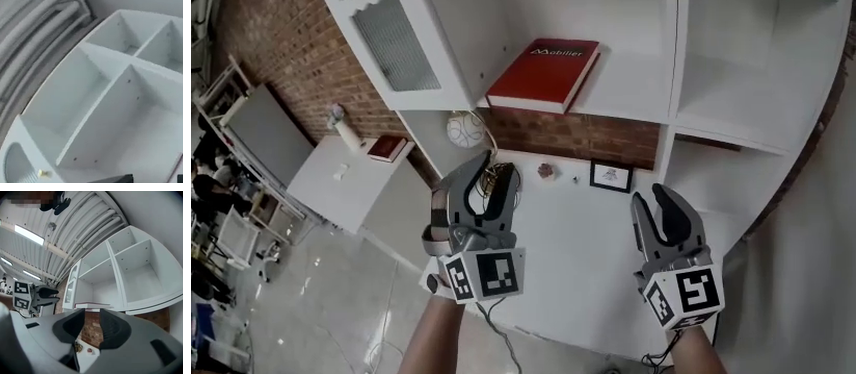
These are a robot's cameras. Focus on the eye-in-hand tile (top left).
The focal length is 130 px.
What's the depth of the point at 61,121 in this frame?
73.0 centimetres
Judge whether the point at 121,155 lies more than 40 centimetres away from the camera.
yes
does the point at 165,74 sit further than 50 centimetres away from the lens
no
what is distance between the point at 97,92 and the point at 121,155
36.8 centimetres
